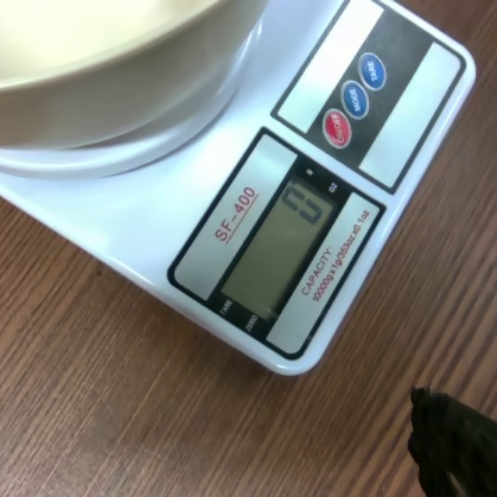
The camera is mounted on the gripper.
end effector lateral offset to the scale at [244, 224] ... 0.5 in to the right
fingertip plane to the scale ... 3.2 in
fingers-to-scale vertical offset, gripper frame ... 0.4 in up
